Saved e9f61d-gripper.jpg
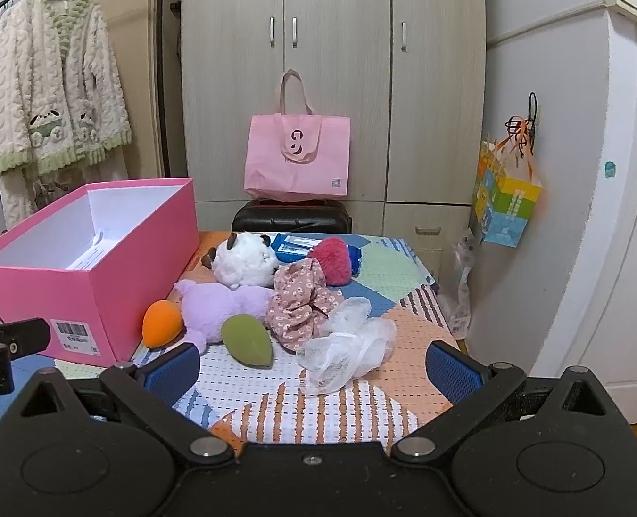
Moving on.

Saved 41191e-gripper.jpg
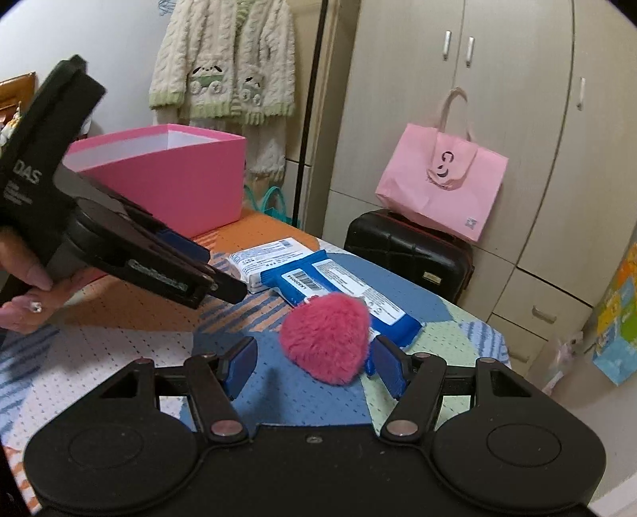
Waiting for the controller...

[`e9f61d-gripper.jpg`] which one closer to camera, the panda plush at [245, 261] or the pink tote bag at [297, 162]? The panda plush
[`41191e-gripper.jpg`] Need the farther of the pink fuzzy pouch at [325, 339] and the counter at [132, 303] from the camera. The counter
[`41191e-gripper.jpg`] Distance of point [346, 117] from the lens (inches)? About 35.6 inches
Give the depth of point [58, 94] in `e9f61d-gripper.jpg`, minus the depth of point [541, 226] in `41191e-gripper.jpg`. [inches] 4.4 inches
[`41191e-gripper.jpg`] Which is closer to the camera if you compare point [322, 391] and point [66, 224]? Point [66, 224]
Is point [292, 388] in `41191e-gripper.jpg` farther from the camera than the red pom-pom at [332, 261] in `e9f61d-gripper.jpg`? Nope
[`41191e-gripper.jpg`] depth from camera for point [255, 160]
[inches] About 47.5 inches
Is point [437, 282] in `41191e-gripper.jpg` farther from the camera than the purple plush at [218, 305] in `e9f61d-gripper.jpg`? Yep
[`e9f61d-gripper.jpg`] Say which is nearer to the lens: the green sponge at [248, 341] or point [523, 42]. The green sponge at [248, 341]
